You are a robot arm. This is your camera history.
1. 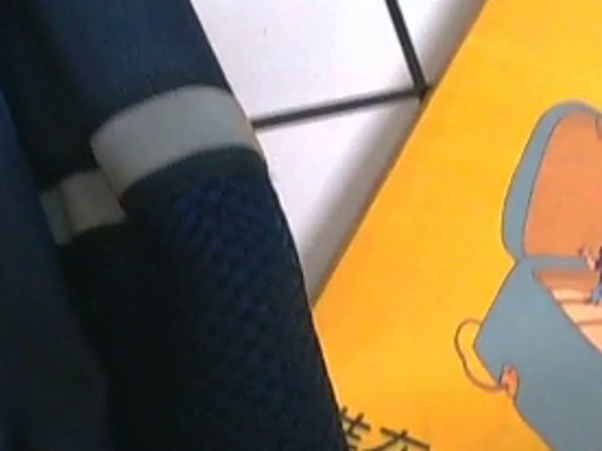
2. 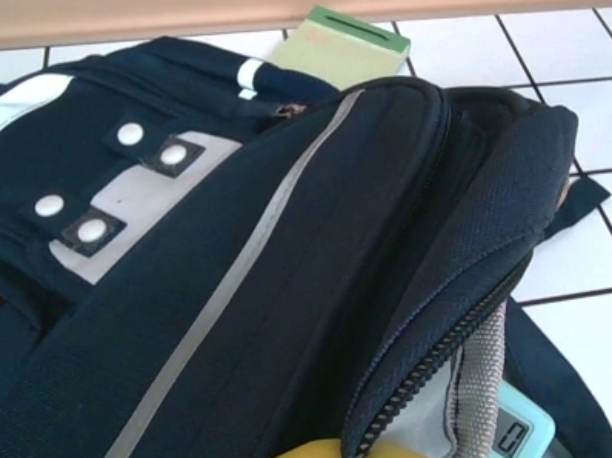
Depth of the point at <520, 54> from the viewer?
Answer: 20.9 inches
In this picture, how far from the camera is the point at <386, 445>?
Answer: 3.5 inches
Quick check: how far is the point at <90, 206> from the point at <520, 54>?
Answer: 15.2 inches
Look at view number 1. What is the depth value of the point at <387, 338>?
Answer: 8.5 inches
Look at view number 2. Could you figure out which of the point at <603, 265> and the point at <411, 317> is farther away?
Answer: the point at <603, 265>
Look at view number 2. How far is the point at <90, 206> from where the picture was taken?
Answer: 14.2 inches
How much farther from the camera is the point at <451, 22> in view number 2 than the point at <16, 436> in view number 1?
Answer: 16.4 inches
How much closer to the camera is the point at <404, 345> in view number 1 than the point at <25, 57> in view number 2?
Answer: 12.0 inches
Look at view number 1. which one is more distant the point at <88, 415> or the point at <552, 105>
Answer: the point at <552, 105>
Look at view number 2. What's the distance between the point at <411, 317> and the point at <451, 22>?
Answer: 20.4 inches
